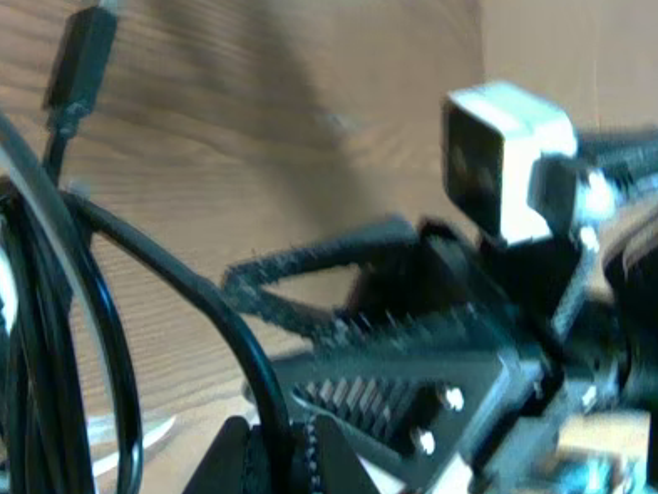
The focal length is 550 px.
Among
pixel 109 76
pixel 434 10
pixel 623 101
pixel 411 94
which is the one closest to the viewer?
pixel 109 76

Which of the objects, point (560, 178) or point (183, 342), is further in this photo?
point (183, 342)

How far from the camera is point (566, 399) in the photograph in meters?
0.171

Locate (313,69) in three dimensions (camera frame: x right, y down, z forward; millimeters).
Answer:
(-15, -162, 500)

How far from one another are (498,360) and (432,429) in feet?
0.100

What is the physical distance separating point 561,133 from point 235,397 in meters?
0.309

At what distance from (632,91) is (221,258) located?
0.730 m

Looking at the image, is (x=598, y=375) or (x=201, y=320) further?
(x=201, y=320)

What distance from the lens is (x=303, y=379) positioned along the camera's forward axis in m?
0.161

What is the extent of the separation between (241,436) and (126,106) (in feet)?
0.942

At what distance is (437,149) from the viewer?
76.6 centimetres

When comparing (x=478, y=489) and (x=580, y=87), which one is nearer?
(x=478, y=489)

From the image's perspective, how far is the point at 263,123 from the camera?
17.15 inches

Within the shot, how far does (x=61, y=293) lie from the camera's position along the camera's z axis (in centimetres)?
10.9

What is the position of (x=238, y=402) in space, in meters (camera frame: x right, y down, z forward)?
(-0.069, 0.118, 0.405)

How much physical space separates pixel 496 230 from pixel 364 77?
1.420 feet

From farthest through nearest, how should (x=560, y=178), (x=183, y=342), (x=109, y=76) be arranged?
(x=183, y=342) > (x=109, y=76) > (x=560, y=178)

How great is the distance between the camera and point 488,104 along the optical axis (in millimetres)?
188

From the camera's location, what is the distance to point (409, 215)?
2.228 feet

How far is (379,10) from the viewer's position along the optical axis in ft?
2.022

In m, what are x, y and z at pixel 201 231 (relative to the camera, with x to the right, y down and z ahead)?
(-0.089, -0.011, 0.374)

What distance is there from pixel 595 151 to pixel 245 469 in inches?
5.82

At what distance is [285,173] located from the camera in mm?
459
